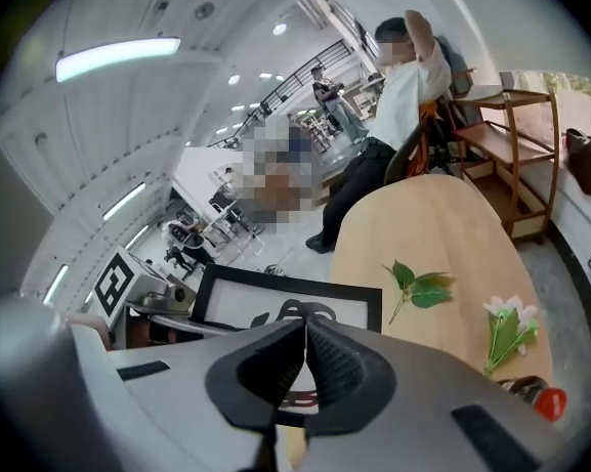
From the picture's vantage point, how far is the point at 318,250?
4.690ft

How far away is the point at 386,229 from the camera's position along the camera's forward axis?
0.47m

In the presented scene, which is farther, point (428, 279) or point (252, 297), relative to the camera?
point (428, 279)

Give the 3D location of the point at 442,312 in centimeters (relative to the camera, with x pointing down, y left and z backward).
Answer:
(14.5, -28.1, -20.5)

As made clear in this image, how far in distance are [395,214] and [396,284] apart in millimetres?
281

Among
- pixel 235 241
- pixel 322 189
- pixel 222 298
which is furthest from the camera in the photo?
pixel 235 241

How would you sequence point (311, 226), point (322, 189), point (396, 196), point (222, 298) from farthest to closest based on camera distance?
1. point (322, 189)
2. point (311, 226)
3. point (396, 196)
4. point (222, 298)

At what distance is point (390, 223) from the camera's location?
47.4 cm

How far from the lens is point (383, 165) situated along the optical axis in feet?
2.31

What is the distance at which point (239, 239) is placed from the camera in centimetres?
398.6

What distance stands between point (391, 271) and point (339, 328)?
0.35m

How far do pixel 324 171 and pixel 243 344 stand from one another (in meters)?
2.96

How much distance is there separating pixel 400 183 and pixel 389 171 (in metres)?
0.11

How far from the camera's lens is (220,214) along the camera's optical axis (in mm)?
3976

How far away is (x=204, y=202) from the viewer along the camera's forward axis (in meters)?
4.38

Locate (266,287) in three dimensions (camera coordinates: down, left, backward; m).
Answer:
(0.053, 0.030, -0.155)

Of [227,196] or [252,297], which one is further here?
[227,196]

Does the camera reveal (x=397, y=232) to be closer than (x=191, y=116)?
Yes

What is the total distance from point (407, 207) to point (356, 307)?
0.50 meters

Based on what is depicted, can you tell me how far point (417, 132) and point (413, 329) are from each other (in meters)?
0.81

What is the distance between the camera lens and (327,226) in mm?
1128

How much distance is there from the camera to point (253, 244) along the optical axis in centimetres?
294.4

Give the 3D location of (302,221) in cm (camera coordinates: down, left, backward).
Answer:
(-20.8, -10.3, -224.6)
